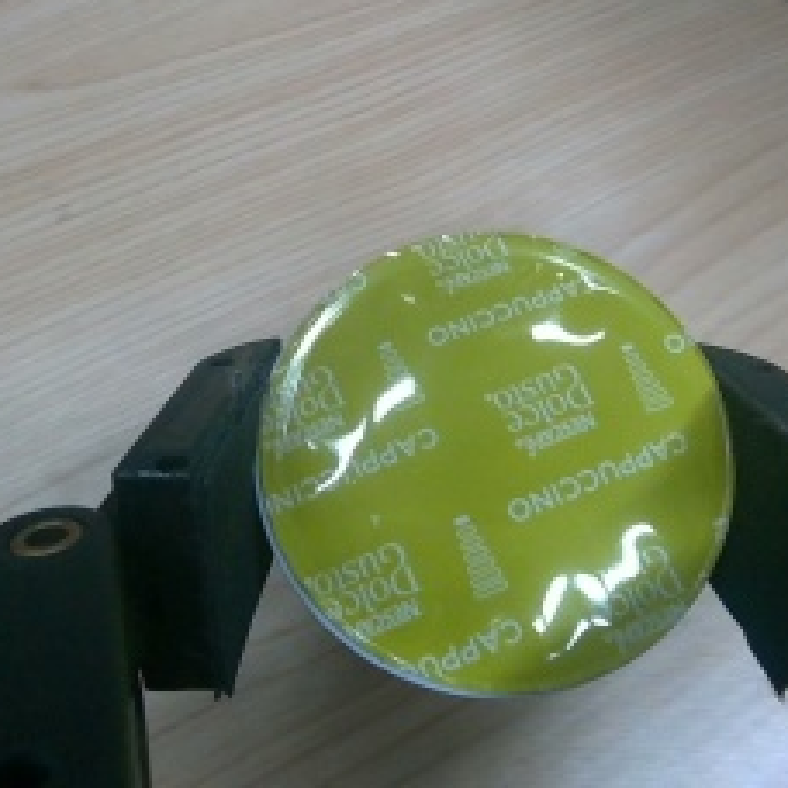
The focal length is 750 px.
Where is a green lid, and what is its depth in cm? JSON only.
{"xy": [495, 457], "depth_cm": 8.0}
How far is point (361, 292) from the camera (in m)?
0.089
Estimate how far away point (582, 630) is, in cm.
7.6
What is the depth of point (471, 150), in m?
0.175
